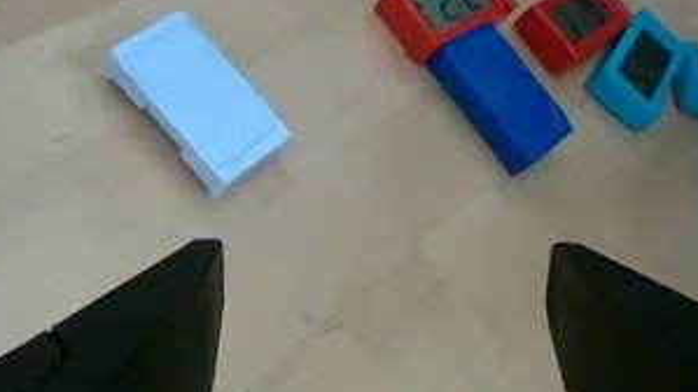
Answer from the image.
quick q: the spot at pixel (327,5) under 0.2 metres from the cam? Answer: nope
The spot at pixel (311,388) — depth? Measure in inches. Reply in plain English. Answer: From where the picture was taken, the spot at pixel (311,388) is about 10.1 inches away.
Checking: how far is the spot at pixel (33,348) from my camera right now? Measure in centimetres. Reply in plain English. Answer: The spot at pixel (33,348) sits 7.1 centimetres from the camera.
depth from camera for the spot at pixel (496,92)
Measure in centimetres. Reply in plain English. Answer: Looking through the camera, the spot at pixel (496,92) is about 32.7 centimetres away.
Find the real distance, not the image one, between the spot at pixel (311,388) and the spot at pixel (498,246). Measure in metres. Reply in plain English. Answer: Straight-line distance, the spot at pixel (311,388) to the spot at pixel (498,246): 0.104 metres.
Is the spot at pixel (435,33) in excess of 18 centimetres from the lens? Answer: yep
